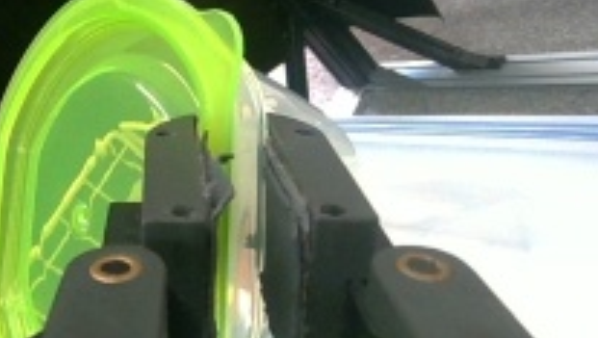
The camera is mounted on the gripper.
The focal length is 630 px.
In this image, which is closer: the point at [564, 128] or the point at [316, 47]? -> point at [564, 128]
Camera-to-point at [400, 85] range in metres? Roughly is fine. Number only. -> 1.6
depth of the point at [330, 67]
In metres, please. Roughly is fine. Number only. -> 1.6
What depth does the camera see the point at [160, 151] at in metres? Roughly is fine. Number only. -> 0.1
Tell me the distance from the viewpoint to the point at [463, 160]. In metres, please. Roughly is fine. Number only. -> 0.2
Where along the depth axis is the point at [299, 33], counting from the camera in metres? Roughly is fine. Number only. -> 1.5
